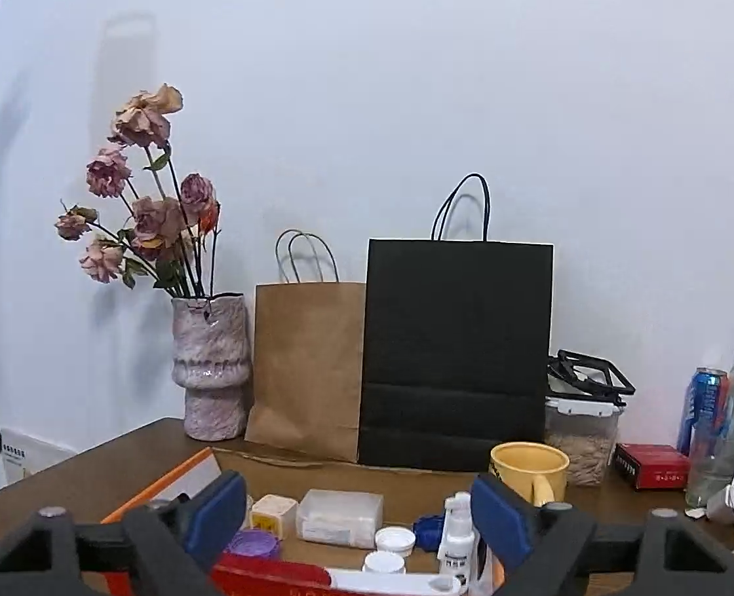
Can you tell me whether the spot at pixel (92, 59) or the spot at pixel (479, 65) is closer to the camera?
The spot at pixel (479, 65)

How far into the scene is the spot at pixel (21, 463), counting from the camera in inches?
44.0 in

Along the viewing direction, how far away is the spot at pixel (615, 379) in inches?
24.9 in

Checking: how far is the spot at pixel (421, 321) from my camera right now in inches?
25.8 in

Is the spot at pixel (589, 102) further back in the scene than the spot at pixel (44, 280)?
Nope

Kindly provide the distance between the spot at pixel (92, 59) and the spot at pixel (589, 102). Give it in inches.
43.1 in

